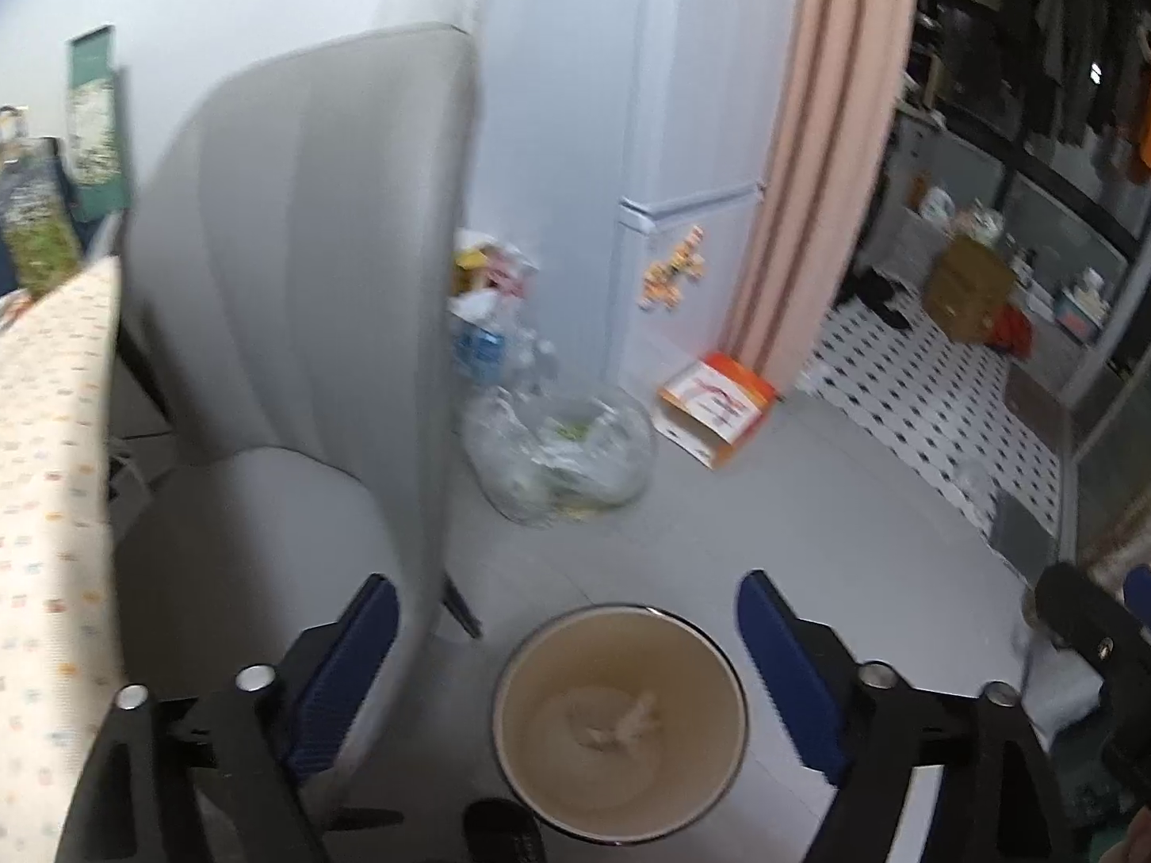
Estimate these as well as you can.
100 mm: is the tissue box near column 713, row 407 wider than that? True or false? True.
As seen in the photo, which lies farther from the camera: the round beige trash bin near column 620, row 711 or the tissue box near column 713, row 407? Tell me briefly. The tissue box is the more distant one.
